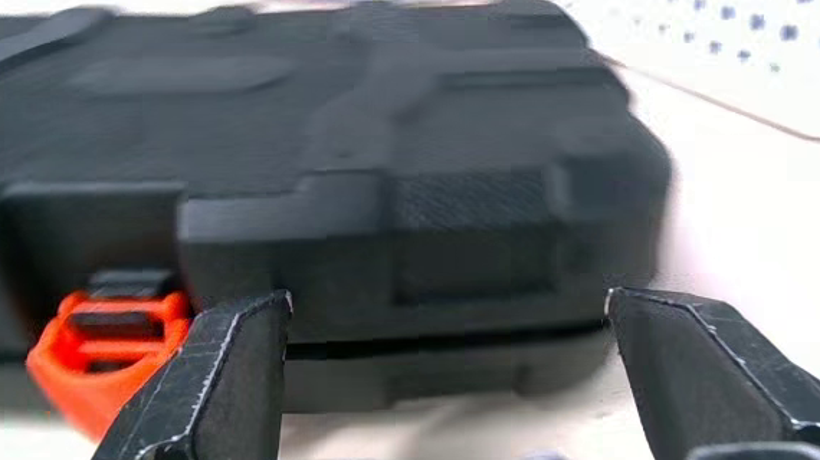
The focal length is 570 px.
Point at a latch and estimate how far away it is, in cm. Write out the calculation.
Pixel: (104, 345)
Endpoints: (53, 402), (145, 296)
Apparent span = √((145 - 53)² + (402 - 296)²) = 140 px
Physical span ≈ 2.8 cm
Distance = focal length × physical span / apparent span = 570 × 2.8 / 140 = 11.4 cm
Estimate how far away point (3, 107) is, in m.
0.14
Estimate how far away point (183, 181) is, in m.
0.11
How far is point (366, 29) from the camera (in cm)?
17.9
